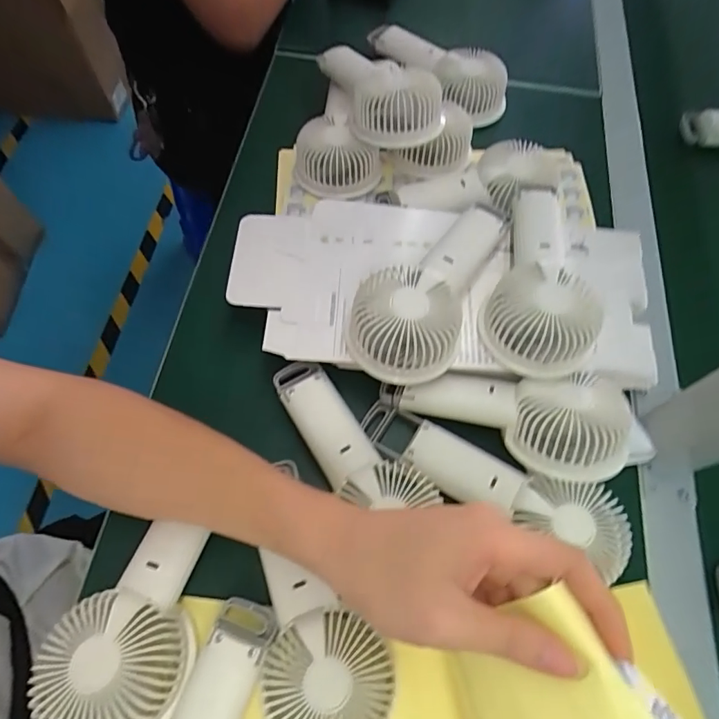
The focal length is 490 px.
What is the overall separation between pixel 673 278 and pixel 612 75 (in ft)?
0.93

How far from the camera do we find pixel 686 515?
0.37 metres

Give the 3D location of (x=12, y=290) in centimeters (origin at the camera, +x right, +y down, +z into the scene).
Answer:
(-85.5, -17.1, 121.2)

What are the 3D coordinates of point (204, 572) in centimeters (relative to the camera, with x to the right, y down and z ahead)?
(-11.0, 15.1, 34.4)

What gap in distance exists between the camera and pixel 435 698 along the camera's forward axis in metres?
0.32

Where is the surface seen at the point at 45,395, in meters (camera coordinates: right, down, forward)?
(-0.207, 0.024, 0.324)

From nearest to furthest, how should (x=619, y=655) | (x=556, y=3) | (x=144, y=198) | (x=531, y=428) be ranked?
(x=619, y=655)
(x=531, y=428)
(x=556, y=3)
(x=144, y=198)

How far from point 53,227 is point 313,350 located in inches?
58.01

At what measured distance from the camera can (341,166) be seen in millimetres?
469

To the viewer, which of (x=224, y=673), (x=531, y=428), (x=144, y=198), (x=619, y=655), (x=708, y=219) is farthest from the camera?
(x=144, y=198)

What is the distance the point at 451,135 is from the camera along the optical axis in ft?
1.54

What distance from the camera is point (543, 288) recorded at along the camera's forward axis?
359 mm

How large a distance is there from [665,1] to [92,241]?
5.271 ft

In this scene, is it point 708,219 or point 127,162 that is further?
point 127,162

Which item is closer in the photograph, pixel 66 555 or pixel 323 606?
pixel 323 606

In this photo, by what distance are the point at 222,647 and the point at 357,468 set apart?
0.456 feet

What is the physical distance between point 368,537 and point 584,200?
428 mm

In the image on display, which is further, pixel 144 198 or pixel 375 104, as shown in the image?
pixel 144 198

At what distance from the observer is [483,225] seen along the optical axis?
39.8cm

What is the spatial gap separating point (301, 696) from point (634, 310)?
379 mm

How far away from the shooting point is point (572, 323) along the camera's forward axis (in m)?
0.35

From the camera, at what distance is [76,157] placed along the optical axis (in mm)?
1482

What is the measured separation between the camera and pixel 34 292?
1448 mm
